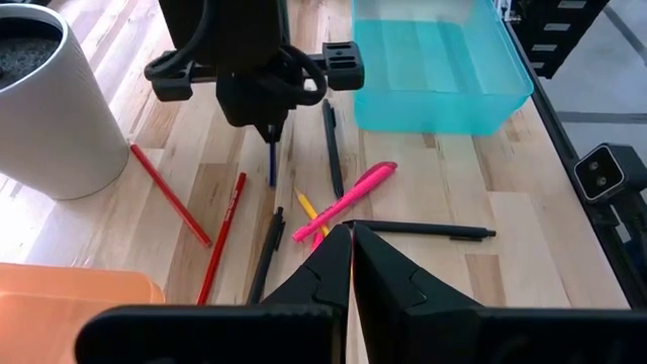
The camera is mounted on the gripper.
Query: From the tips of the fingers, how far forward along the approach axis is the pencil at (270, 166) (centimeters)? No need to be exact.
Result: 24cm
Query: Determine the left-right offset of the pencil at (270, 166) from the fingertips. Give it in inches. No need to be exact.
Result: 3in to the left
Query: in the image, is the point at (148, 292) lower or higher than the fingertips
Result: lower
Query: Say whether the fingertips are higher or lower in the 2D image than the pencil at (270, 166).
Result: lower
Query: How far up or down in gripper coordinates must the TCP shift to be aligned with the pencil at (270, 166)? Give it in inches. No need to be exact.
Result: 2in down
